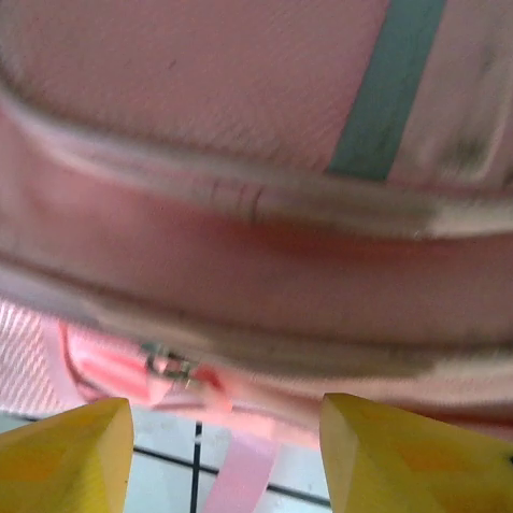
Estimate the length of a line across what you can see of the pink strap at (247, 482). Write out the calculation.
Physical size ≈ 2.6 cm
Endpoints: (219, 471), (265, 489)
Apparent size = √((265 − 219)² + (489 − 471)²) = 49 px
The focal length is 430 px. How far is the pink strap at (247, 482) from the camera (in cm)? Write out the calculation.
Depth = focal length × physical size / apparent size = 430 × 2.6 / 49 = 22.8 cm
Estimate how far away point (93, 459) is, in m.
0.069
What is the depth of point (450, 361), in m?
0.082
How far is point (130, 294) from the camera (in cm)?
9.3
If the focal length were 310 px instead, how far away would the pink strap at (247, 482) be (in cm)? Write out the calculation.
Depth = focal length × physical size / apparent size = 310 × 2.6 / 49 = 16.4 cm
